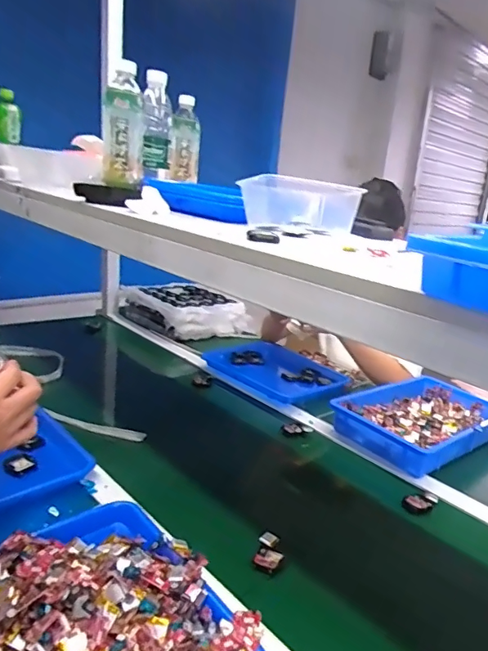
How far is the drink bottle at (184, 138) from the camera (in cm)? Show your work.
Opposite edges: (187, 94), (183, 181)
Real size ≈ 18.0 cm
Size in the image = sqrt((187 - 183)^2 + (181 - 94)^2) = 87 px
Focal length ≈ 490 px
Depth = focal length * real size / size in the image = 490 * 18.0 / 87 = 101.4 cm
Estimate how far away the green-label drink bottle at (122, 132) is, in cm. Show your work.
Opposite edges: (123, 59), (122, 187)
Real size ≈ 21.4 cm
Size in the image = sqrt((123 - 122)^2 + (187 - 59)^2) = 128 px
Depth = focal length * real size / size in the image = 490 * 21.4 / 128 = 81.9 cm
